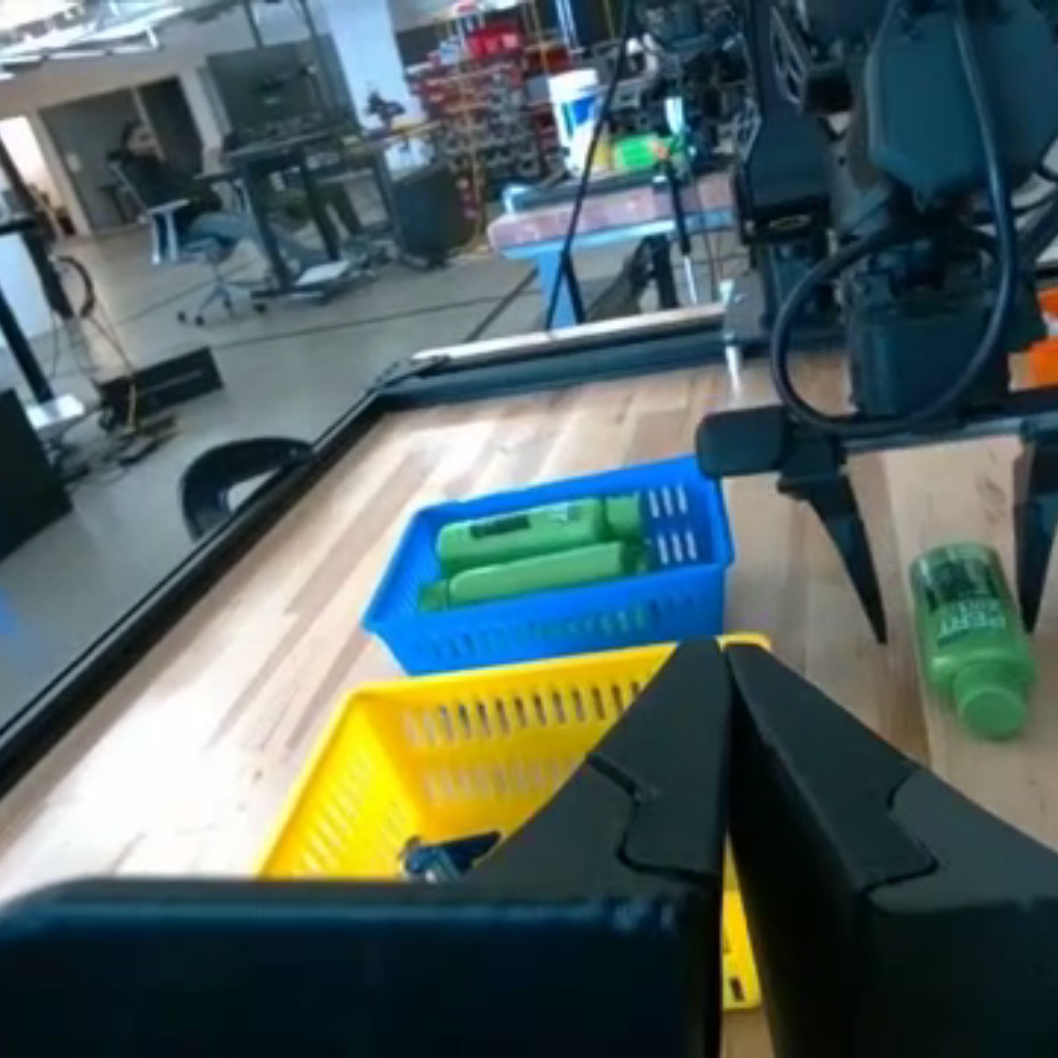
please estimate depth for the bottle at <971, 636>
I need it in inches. approximately 14.1 inches
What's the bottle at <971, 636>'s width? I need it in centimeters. approximately 3.9 centimeters
